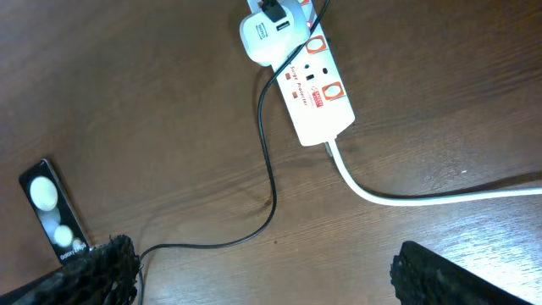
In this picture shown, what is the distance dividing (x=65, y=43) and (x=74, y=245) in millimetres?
311

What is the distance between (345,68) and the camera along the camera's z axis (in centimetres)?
31.7

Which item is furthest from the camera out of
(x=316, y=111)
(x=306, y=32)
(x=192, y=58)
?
(x=192, y=58)

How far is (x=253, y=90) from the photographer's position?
1.132 ft

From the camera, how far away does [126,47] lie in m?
0.385

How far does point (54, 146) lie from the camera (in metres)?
0.431

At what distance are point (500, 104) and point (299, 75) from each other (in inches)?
8.31

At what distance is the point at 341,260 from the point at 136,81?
0.363 m

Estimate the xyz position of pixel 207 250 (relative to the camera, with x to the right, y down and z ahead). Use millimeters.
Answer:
(-84, 136, 379)

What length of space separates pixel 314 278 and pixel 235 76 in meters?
0.274

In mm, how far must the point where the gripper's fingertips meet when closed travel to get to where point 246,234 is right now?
280

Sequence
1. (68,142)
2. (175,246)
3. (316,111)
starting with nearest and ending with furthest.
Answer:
(316,111) < (175,246) < (68,142)

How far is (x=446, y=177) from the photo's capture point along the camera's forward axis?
301 mm

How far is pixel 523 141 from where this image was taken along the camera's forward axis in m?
0.281

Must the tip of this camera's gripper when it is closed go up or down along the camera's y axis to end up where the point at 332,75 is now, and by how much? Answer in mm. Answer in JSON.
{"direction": "up", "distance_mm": 117}

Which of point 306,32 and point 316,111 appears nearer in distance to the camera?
point 306,32

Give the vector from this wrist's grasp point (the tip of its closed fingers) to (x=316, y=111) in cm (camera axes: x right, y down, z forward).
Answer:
(5.3, -7.9, 20.8)

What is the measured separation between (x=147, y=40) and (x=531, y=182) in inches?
19.11

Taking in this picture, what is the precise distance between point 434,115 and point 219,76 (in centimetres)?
25.7

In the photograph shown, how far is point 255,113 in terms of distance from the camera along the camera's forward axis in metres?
0.347

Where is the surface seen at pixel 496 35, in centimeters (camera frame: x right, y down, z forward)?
(23.4, -12.0, 28.0)

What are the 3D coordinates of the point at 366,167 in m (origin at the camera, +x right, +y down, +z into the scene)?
(0.114, 0.018, 0.320)

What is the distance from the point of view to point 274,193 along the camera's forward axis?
0.349m

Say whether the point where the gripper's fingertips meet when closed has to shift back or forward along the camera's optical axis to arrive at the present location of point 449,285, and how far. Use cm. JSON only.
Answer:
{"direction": "back", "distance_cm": 2.7}

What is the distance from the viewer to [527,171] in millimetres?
283

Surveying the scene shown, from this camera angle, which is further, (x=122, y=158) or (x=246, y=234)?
(x=122, y=158)

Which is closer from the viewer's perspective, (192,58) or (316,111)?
(316,111)
